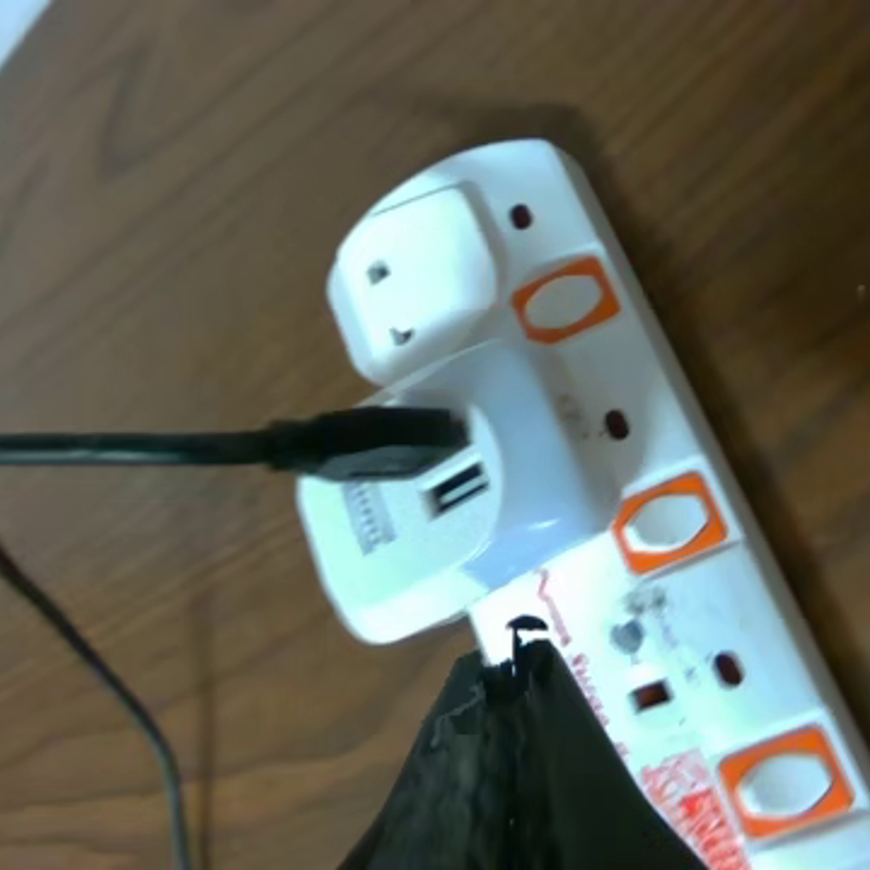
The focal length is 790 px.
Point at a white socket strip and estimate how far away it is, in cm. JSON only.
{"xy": [663, 602], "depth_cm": 16.0}
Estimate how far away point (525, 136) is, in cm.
21.1
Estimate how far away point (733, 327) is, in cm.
18.0
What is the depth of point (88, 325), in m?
0.32
